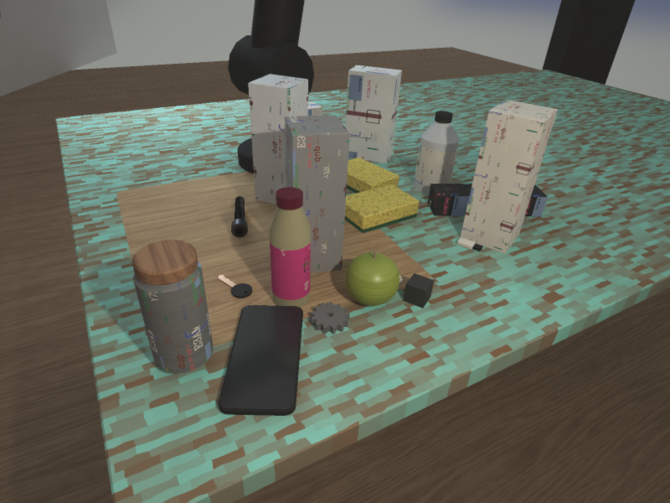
Could you check which is nearer to the camera, the box at pixel (270, 128) or pixel (246, 365)?
pixel (246, 365)

Is the camera more than 700mm away from pixel (555, 138)? (Y/N)
Y

Compare the depth of the bottle at pixel (290, 250) and the bolt at pixel (239, 223); which is closer to the camera?
the bottle

Need depth of pixel (325, 252) from the camera.
approx. 603mm

What is the distance between the camera and pixel (239, 158)?
approx. 894mm

Guess how far pixel (396, 429) is from the lens.
approx. 1162mm

I need to know if pixel (270, 440) is closer than 900mm to the camera. (Y/N)
Y

Check whether the distance from the camera to pixel (249, 254) is below 1000mm. (Y/N)
Y

